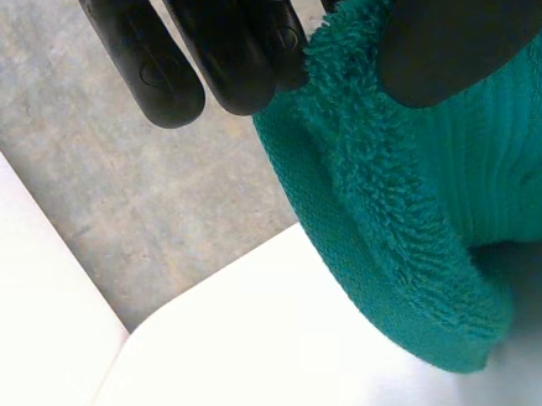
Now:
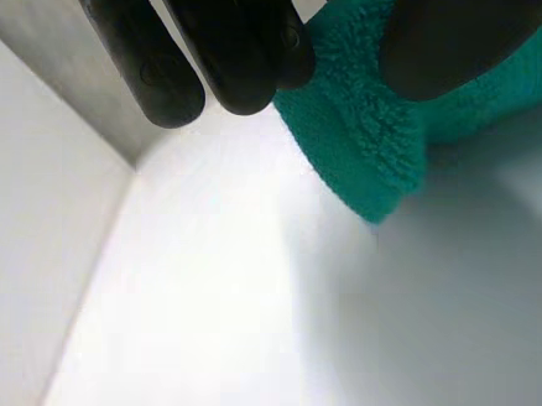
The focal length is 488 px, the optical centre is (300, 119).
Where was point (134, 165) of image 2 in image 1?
[129, 331]
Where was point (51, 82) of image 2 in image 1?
[61, 229]
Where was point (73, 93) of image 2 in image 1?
[81, 244]
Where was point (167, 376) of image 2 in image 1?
out of view
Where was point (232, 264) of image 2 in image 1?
out of view
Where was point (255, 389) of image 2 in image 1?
out of view
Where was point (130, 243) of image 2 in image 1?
out of view
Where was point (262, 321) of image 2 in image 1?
out of view
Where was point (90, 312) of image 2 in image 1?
out of view
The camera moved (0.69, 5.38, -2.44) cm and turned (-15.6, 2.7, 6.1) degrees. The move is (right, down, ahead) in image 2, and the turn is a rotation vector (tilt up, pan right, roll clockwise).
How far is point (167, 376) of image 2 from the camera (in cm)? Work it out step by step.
In image 1: out of view, so can't triangulate
Depth by eye ≈ 26.6 cm
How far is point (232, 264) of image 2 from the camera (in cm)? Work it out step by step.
In image 1: out of view, so can't triangulate
Depth by eye ≈ 30.8 cm
